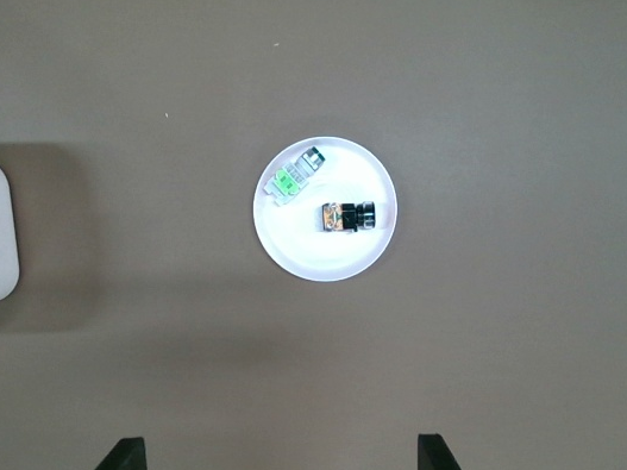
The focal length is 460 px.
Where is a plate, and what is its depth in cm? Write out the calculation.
Pixel: (352, 176)
Edges: (325, 137), (325, 281)
Apparent span = 281 - 137 = 144 px
Real span ~ 18.5 cm
Distance from the camera = focal length * real span / apparent span = 460 * 18.5 / 144 = 59.1 cm
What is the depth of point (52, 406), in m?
0.657
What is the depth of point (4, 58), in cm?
59.1
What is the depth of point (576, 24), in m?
0.566
